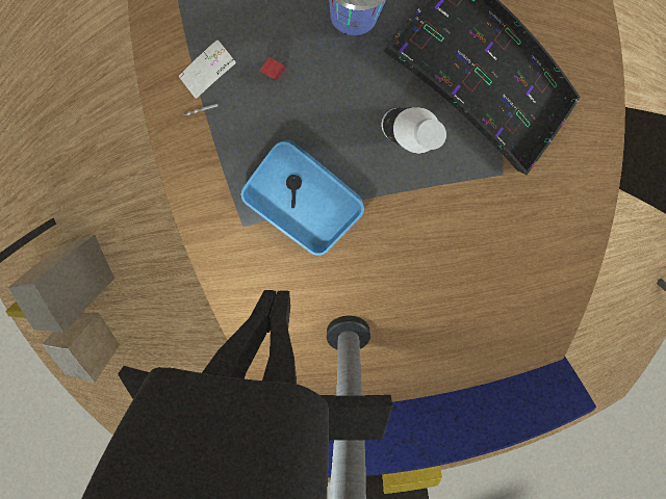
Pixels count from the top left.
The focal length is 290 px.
Operator: The can @ <355, 15> or the card @ <206, 69>, which one's closer?
Robot: the can
Operator: Pixel <95, 137> or the tray @ <313, 199>, which one's closer?
Robot: the tray @ <313, 199>
Operator: The key @ <293, 186> or the cube @ <273, 69>, which one's closer?
Robot: the cube
